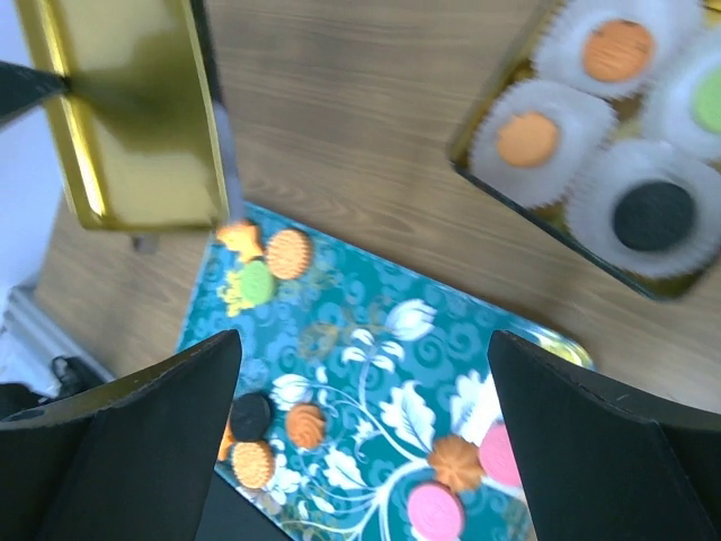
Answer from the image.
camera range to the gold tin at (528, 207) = 30.0cm
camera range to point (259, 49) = 45.8cm
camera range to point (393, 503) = 36.4cm
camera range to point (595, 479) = 8.3cm
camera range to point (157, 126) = 25.0cm
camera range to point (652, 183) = 26.9cm
